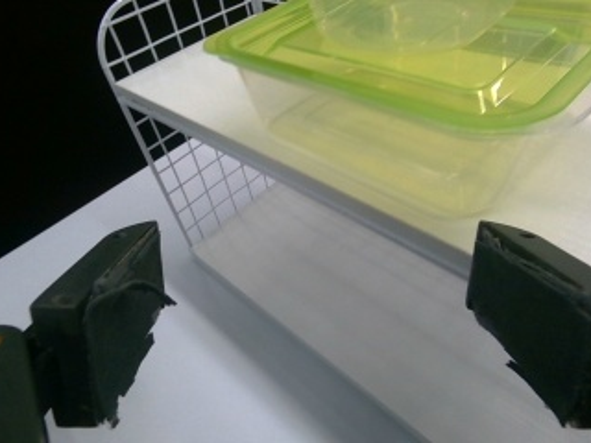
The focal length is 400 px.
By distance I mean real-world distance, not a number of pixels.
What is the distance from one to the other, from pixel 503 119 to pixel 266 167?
4.70 inches

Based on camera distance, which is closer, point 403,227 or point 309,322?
point 403,227

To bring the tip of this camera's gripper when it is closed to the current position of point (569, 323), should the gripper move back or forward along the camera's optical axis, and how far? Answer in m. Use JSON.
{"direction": "back", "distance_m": 0.045}

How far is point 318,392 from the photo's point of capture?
0.315m

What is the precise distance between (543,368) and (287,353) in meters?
0.287

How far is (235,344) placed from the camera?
1.169ft

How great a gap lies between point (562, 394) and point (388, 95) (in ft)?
0.305

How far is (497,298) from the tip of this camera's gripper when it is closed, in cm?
4.7

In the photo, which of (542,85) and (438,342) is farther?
(438,342)

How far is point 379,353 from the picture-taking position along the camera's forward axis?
1.033 feet

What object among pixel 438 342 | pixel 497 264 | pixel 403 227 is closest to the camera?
pixel 497 264

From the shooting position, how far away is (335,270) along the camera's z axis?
0.378 m

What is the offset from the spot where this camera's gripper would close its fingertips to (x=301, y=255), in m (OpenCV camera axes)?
(0.001, 0.027, 0.285)

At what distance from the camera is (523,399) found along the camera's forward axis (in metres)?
0.277

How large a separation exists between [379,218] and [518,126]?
0.219 feet

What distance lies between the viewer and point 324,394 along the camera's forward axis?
1.030 ft

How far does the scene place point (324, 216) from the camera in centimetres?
42.9

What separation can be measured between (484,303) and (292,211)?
35.6cm

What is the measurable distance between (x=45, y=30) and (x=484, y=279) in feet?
3.418

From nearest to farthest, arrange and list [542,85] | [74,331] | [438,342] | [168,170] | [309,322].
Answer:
[74,331], [542,85], [438,342], [309,322], [168,170]

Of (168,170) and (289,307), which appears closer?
(289,307)

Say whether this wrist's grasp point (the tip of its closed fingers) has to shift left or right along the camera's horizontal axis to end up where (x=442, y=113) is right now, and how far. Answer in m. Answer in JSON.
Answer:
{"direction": "right", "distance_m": 0.038}

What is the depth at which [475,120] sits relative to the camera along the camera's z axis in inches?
4.43

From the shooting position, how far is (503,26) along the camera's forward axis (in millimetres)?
172

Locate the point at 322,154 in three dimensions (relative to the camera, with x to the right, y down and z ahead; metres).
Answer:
(0.013, -0.032, 0.192)

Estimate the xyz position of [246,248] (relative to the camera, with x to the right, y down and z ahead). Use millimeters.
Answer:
(-51, 28, 415)

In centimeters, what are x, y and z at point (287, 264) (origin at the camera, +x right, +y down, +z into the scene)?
(-0.8, 4.2, 39.1)
